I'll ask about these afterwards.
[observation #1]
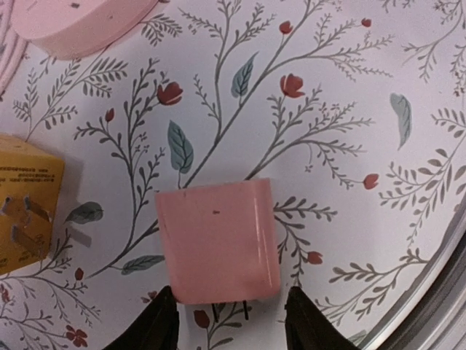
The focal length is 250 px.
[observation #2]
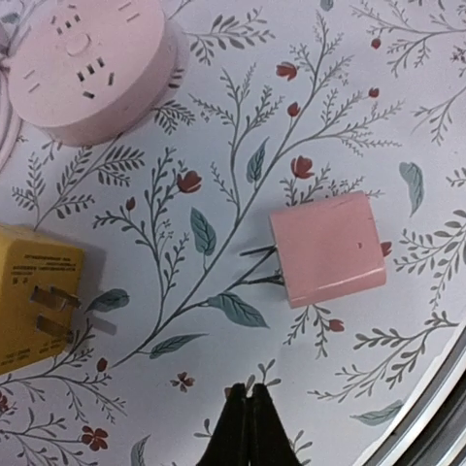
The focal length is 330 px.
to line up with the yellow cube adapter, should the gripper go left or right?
left

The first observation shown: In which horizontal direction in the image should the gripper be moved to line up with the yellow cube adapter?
left

